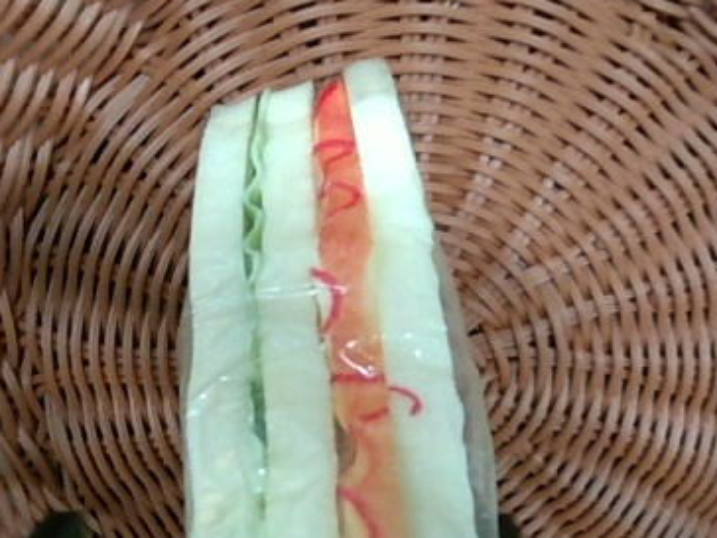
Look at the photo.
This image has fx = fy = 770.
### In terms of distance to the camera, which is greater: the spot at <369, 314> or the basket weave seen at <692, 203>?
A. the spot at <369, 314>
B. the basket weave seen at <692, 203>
B. the basket weave seen at <692, 203>

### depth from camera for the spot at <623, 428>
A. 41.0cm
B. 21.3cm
B. 21.3cm

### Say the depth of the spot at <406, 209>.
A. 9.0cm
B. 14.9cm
B. 14.9cm

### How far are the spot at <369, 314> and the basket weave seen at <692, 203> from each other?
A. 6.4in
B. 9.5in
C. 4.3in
C. 4.3in

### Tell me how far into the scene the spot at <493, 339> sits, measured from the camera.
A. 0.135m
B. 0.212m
B. 0.212m

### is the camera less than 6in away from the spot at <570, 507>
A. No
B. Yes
A. No

